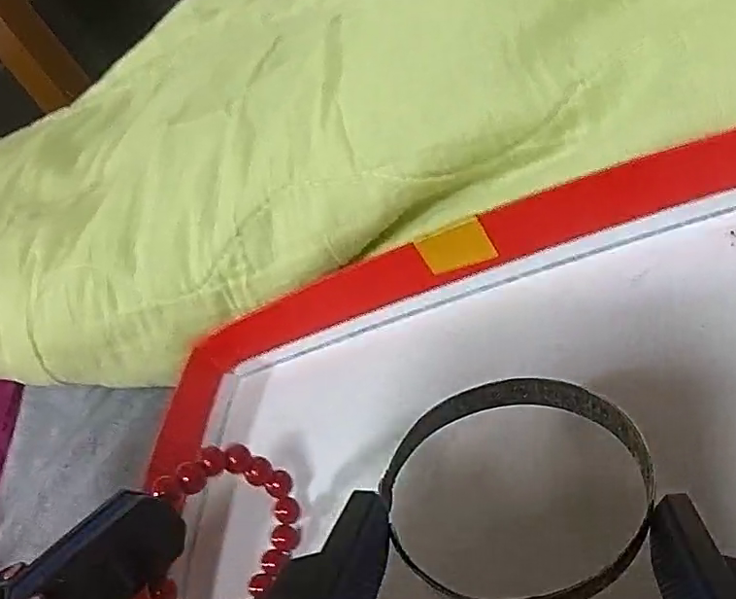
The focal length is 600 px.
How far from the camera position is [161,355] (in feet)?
0.913

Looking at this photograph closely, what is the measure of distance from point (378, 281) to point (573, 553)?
0.124 m

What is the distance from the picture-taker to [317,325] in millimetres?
241

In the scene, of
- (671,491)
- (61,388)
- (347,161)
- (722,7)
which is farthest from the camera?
(61,388)

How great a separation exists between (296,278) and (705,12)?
180 mm

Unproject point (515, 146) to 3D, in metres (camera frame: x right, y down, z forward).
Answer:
(0.048, -0.052, 0.192)

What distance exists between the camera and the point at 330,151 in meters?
0.220

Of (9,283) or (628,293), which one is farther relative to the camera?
(9,283)

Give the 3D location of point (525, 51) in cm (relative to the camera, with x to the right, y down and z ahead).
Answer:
(5.0, -8.7, 18.9)

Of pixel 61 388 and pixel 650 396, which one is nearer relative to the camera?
pixel 650 396

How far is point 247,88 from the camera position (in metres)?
0.277

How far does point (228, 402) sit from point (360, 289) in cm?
9.0

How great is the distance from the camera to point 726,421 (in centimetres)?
12.4

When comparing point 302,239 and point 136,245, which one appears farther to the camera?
point 136,245

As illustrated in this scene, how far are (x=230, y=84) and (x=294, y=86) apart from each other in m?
0.068

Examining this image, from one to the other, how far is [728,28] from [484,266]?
0.385 feet

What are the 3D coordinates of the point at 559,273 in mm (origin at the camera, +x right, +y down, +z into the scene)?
(62, -9, 187)

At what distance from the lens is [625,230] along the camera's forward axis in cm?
17.4

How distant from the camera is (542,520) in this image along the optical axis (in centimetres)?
13.0

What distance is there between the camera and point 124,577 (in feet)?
0.427

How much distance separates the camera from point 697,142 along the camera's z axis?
0.147 m

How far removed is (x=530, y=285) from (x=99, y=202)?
0.243 meters

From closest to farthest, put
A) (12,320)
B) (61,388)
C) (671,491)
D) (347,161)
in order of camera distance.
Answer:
1. (671,491)
2. (347,161)
3. (12,320)
4. (61,388)
